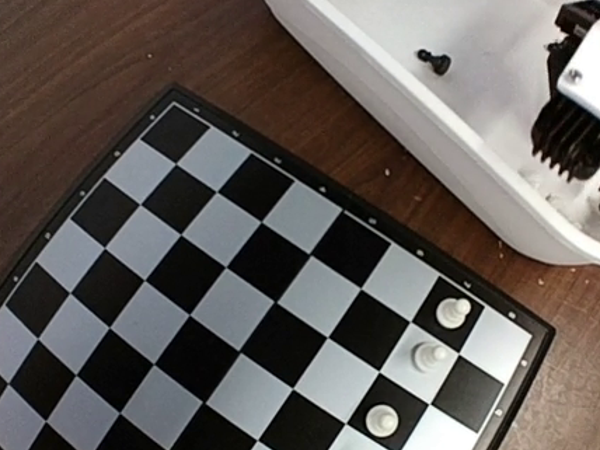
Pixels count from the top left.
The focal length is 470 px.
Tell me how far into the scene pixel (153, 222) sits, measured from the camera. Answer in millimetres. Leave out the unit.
255

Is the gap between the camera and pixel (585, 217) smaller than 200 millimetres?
No.

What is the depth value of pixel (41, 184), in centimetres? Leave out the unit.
28.1

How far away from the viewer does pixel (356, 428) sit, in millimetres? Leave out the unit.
217

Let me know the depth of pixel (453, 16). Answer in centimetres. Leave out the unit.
34.6

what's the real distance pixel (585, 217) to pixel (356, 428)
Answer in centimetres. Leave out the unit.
20.7

